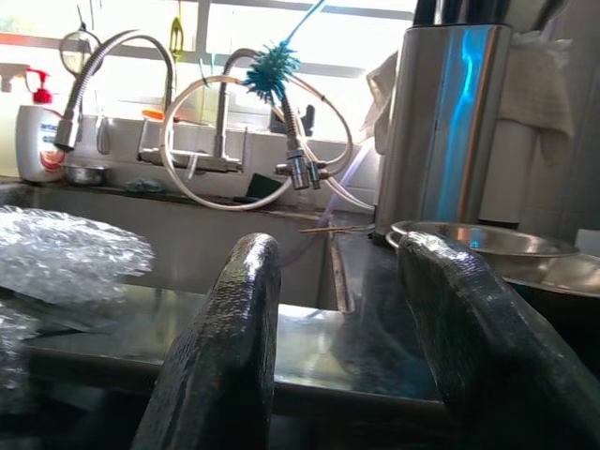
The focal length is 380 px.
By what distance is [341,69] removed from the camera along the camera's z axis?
2.279ft

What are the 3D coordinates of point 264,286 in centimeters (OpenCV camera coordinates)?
(-0.7, 1.3, 7.3)

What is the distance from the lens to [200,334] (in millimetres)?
61

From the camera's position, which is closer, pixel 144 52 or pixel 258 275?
pixel 258 275

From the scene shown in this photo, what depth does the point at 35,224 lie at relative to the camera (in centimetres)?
21.3

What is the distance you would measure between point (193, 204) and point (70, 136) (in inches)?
8.43

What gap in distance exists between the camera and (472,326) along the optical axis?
63mm

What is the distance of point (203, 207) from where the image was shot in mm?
655

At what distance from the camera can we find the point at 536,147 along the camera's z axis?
544mm

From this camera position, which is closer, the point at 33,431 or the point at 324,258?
the point at 33,431

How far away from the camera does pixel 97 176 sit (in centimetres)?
69.0

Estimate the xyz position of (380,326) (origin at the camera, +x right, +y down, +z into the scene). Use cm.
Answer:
(4.8, 6.4, 22.1)

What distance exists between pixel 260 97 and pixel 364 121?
0.754ft

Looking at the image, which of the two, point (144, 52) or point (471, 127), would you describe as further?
point (144, 52)

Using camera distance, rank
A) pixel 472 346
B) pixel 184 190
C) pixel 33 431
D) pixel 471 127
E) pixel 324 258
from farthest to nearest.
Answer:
pixel 184 190 → pixel 324 258 → pixel 471 127 → pixel 33 431 → pixel 472 346

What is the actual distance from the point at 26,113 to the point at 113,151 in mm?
146

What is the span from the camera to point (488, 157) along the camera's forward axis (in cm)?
41.0

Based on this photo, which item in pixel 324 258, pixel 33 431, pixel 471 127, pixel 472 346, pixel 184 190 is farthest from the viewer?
pixel 184 190

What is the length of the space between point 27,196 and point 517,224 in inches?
32.03

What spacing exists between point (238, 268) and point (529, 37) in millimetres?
614

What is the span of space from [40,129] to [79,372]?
0.659m

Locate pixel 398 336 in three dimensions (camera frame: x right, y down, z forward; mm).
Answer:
(56, 66, 211)

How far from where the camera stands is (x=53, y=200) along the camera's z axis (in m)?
0.678
